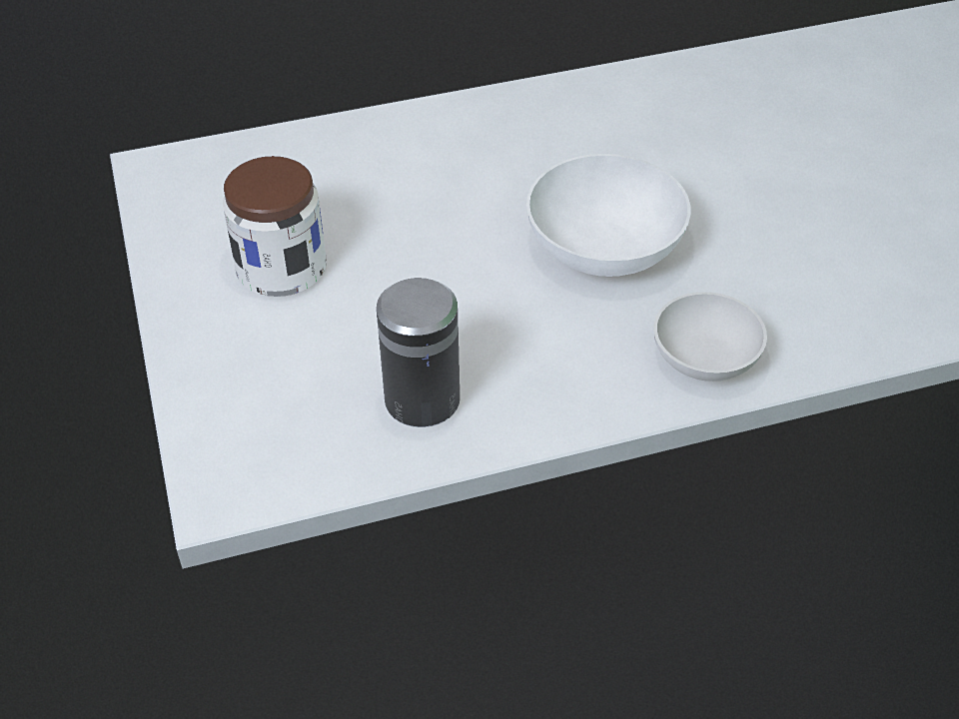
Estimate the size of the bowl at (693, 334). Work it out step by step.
Real size: about 9.9 cm
Opposite edges: (653, 329), (765, 343)
Size in pixels = sqrt((765 - 653)^2 + (343 - 329)^2) = 113 px
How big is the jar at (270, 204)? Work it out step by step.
Real size: about 13.0 cm
Opposite edges: (261, 156), (289, 295)
Size in pixels = sqrt((289 - 261)^2 + (295 - 156)^2) = 142 px
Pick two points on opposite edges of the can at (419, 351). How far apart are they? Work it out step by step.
Real size: about 6.3 cm
Opposite edges: (380, 353), (457, 351)
Size in pixels = sqrt((457 - 380)^2 + (353 - 351)^2) = 77 px
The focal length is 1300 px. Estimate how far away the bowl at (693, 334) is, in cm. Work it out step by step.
Depth = focal length * real size / size in pixels = 1300 * 9.9 / 113 = 113.9 cm
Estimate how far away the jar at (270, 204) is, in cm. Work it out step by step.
Depth = focal length * real size / size in pixels = 1300 * 13.0 / 142 = 119.0 cm
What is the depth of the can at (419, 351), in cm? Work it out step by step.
Depth = focal length * real size / size in pixels = 1300 * 6.3 / 77 = 106.4 cm
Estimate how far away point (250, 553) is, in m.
1.825
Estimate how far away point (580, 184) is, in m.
1.295
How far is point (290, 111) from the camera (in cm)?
252.6
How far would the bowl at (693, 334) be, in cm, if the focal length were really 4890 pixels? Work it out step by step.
Depth = focal length * real size / size in pixels = 4890 * 9.9 / 113 = 428.4 cm
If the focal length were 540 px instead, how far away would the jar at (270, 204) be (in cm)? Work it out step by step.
Depth = focal length * real size / size in pixels = 540 * 13.0 / 142 = 49.4 cm
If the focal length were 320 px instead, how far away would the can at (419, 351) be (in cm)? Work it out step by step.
Depth = focal length * real size / size in pixels = 320 * 6.3 / 77 = 26.2 cm
